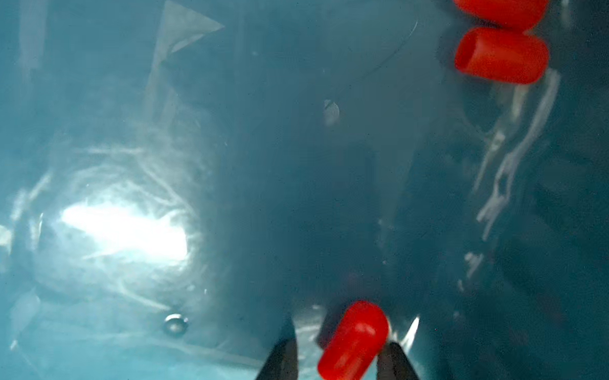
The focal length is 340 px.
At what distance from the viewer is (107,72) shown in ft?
0.227

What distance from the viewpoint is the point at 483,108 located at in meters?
0.077

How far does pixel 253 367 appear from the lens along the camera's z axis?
0.100 meters

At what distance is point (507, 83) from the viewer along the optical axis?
0.075 m

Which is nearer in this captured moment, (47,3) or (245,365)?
(47,3)

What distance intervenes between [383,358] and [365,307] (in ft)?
0.040

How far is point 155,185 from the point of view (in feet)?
0.258

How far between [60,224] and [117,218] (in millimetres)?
12

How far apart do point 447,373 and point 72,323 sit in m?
0.097

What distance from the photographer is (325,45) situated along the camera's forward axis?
70 millimetres

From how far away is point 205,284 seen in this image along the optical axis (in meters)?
0.089

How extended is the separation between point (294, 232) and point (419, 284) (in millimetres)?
38

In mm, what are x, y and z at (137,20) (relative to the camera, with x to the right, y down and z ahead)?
(-31, -30, 66)

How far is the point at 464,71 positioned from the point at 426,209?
3.2cm

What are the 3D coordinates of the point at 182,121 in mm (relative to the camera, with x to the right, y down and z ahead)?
(-25, -14, 74)

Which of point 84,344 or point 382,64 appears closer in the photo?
point 382,64

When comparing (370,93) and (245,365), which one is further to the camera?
(245,365)

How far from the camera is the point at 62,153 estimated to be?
2.94 inches

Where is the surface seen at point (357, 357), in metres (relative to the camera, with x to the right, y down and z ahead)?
(0.014, 0.041, 0.092)

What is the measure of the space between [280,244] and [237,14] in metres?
0.049

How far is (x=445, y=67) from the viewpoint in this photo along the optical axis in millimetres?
72
